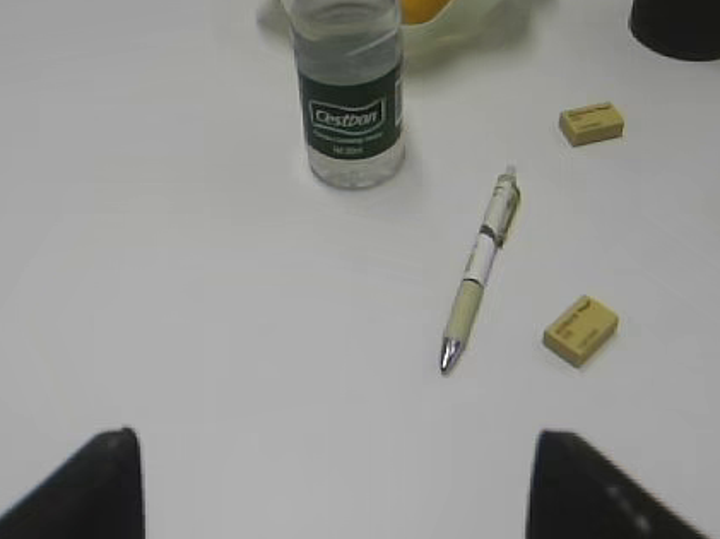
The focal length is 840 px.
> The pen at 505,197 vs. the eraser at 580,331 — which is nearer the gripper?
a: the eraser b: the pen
a
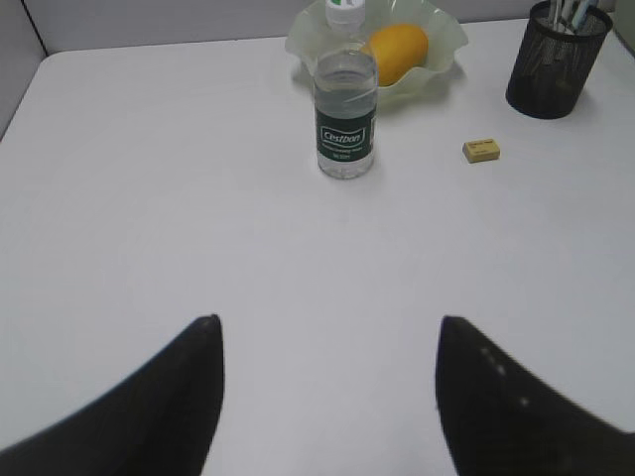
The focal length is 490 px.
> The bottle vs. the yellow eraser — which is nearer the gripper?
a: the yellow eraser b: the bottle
b
